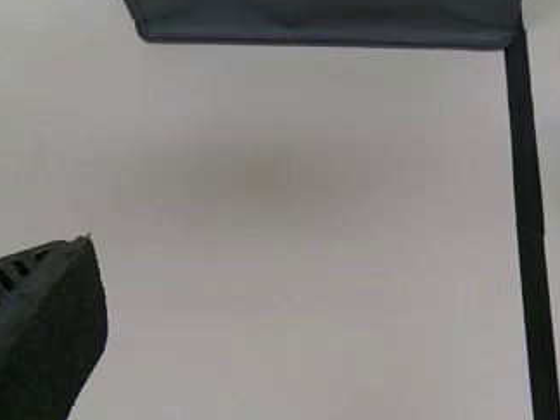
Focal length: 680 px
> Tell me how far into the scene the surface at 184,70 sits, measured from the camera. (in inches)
Approx. 21.4 in.
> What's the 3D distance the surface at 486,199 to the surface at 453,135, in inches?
Approx. 2.2 in.
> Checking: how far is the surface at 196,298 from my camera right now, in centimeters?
Approx. 46.5 cm.
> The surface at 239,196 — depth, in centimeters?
Approx. 49.3 cm.
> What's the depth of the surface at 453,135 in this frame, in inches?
Approx. 19.4 in.
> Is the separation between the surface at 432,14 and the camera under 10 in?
No.
